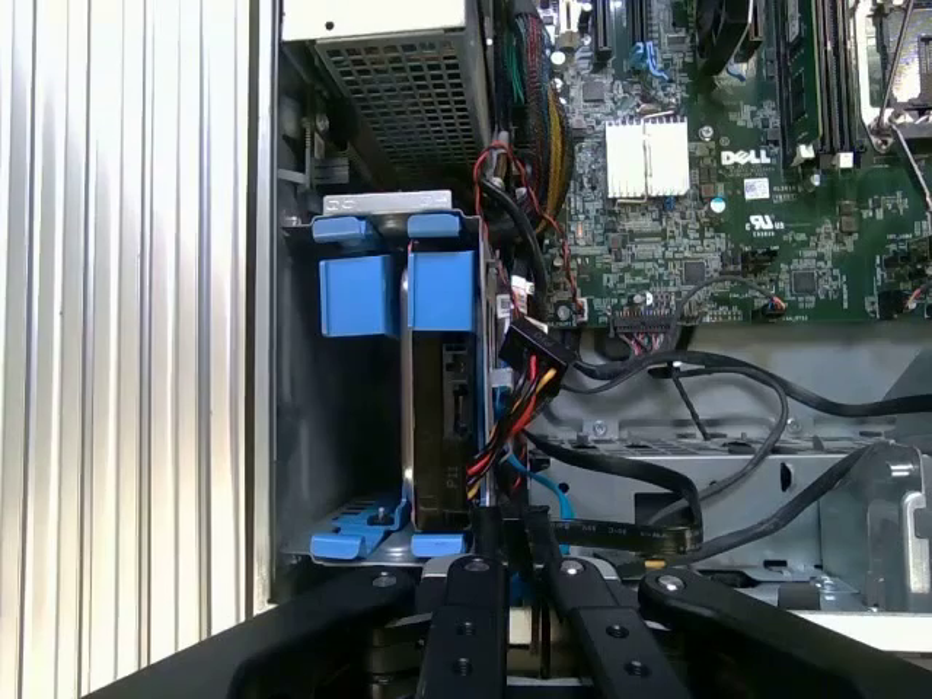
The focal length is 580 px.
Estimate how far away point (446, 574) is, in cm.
10.8
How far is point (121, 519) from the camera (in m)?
0.354
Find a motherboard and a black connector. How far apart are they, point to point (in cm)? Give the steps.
Motherboard: pixel (768, 188), depth: about 31.6 cm
Black connector: pixel (526, 341), depth: about 18.4 cm
Gap across the image: about 17.2 cm
Depth gap = 31.6 - 18.4 = 13.2 cm
Distance = sqrt(gap across the image^2 + depth gap^2) = sqrt(17.2^2 + 13.2^2) = 21.7 cm
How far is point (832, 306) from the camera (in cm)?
31.1
